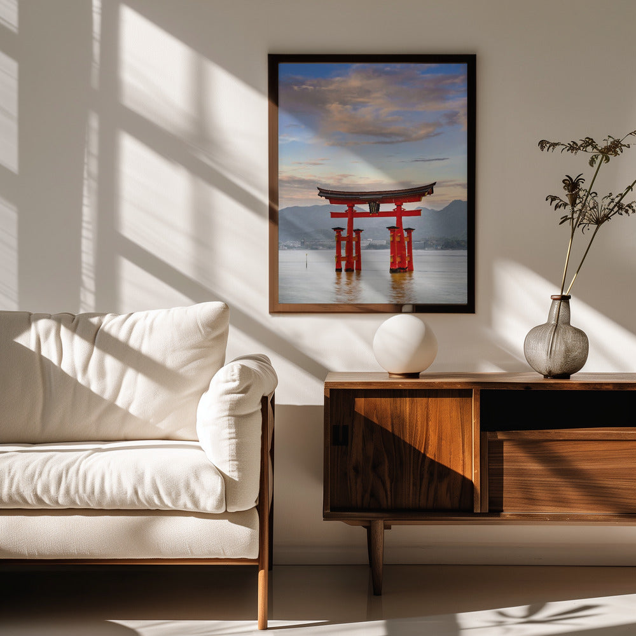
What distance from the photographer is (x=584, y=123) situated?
2484 mm

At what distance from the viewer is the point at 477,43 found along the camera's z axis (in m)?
2.50

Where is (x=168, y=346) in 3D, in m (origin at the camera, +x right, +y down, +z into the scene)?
(-0.52, 0.10, 2.19)

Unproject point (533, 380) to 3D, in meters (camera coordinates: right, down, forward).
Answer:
(0.71, 0.21, 2.08)

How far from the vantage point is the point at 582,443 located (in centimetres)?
203

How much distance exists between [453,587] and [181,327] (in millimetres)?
1308

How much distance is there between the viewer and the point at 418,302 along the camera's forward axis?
2.53 metres

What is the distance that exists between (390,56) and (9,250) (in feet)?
5.58

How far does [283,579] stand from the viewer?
2.30 meters

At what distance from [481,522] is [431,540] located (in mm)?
444

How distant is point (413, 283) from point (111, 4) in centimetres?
164

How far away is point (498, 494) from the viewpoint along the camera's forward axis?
6.73ft

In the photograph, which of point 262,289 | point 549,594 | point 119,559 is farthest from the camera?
point 262,289

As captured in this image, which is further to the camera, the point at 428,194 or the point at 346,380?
the point at 428,194

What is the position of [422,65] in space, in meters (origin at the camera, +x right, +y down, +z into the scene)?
(0.41, -0.99, 2.49)

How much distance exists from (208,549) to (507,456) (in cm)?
98

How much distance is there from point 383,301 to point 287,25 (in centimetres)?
116

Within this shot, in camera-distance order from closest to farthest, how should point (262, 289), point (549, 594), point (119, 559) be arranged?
point (119, 559)
point (549, 594)
point (262, 289)

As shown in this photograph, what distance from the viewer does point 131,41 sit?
2.52 meters

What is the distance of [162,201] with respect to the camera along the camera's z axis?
2.54 meters

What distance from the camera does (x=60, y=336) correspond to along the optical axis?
88.3 inches

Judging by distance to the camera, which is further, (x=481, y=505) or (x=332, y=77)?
(x=332, y=77)

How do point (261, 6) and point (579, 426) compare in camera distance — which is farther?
point (261, 6)
